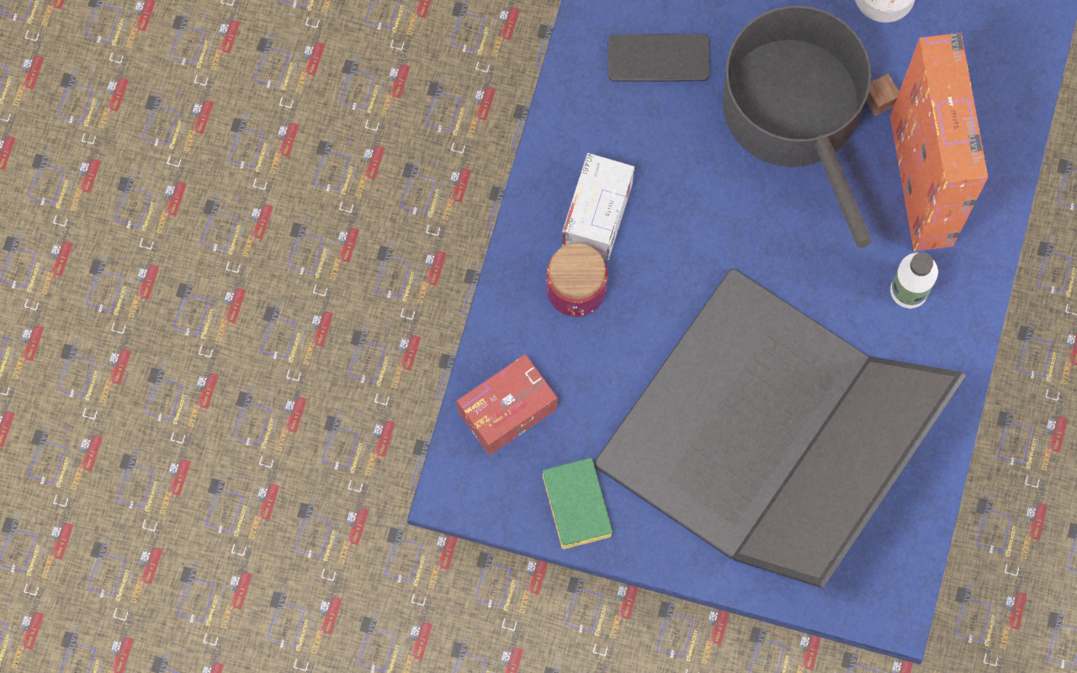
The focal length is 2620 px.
What depth would a depth sensor at the camera report for the jar at <576, 279>? No need to be exact. Answer in a sentence. The z-distance from the camera to the jar at <576, 279> is 3.5 meters.
How far would I have to move to get from the box at <507, 405> to the jar at <576, 279> in a straight line? No need to be exact. Answer in a sentence. The estimated distance from the jar at <576, 279> to the box at <507, 405> is 0.2 meters.
Depth to the box at <507, 405>, please. No need to be exact. Answer in a sentence. Looking through the camera, the box at <507, 405> is about 3.5 meters away.
What's the spatial distance between point <500, 415> and the bottle at <914, 280>? No need to be exact. Answer in a sentence. Between point <500, 415> and the bottle at <914, 280>, the distance is 0.6 meters.
Along the viewing direction, how far away is the bottle at <914, 280>? No need to be exact. Answer in a sentence. From the viewpoint of this photo, the bottle at <914, 280> is 3.5 meters away.
Could you estimate how far point <757, 422> is from the camera? No need to be exact. Answer in a sentence. The camera sees point <757, 422> at a depth of 3.6 meters.
I need to know: is point <898, 152> nearer the camera than point <108, 298> is? Write 1 for yes and 0 for no. 1
